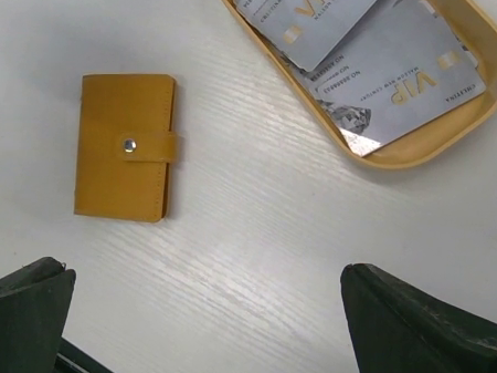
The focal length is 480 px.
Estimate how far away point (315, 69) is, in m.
0.308
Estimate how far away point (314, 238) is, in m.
0.318
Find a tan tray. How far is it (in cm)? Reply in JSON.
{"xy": [458, 9], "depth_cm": 27.0}
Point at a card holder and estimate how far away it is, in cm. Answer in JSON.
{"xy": [127, 149], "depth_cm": 33.3}
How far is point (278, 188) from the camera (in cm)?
32.5
